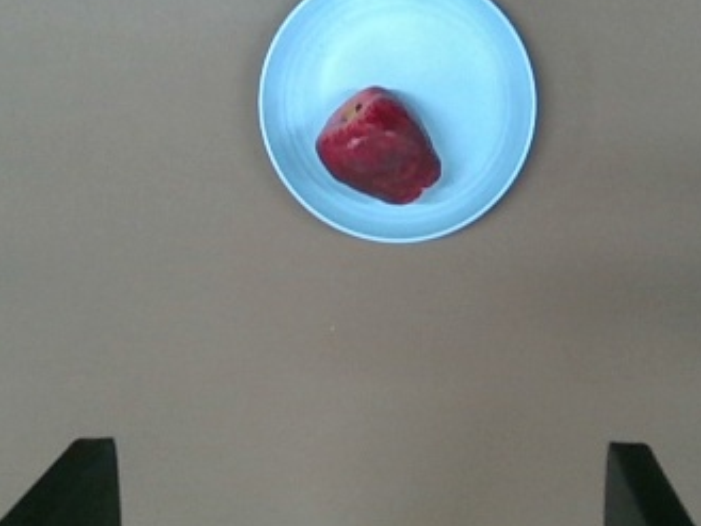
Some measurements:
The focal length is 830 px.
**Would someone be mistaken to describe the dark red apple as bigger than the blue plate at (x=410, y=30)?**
Yes

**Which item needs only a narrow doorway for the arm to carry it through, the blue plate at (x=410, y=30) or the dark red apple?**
The dark red apple

